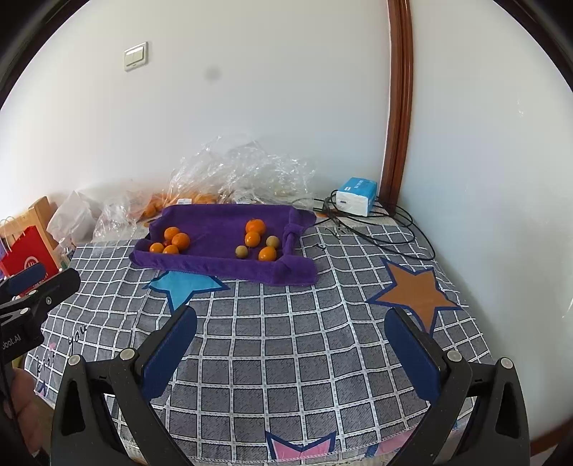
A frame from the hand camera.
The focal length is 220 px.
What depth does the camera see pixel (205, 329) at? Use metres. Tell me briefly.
Pixel (205, 329) sits 0.289 m from the camera.
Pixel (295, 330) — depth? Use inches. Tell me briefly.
The distance from the camera to pixel (295, 330) is 11.8 in.
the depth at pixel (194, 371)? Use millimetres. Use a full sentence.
In this image, the depth of pixel (194, 371) is roughly 233 mm.
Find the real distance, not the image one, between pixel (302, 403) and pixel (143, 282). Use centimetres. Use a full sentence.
Measured in 3D, the distance from pixel (302, 403) to pixel (143, 282) is 35.4 cm.
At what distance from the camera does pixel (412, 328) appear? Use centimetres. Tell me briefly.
The z-distance from the camera to pixel (412, 328) is 8.2 cm.
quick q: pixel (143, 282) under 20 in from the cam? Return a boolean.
True
